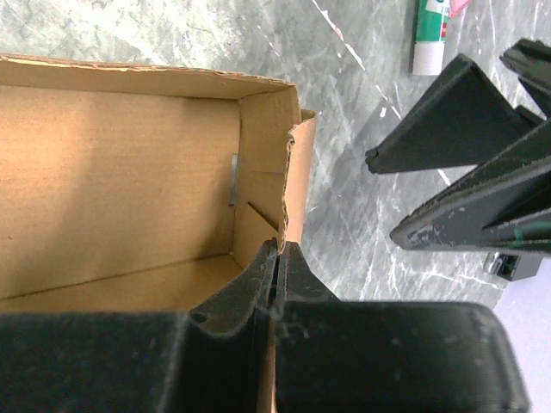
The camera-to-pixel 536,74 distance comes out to 14.7 centimeters.
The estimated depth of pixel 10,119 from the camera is 14.2 centimeters.
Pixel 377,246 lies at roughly 31.5 centimeters from the camera.
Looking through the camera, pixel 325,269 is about 28.5 centimeters away.
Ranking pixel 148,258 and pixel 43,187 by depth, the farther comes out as pixel 148,258.
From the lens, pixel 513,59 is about 17.0 centimeters away.
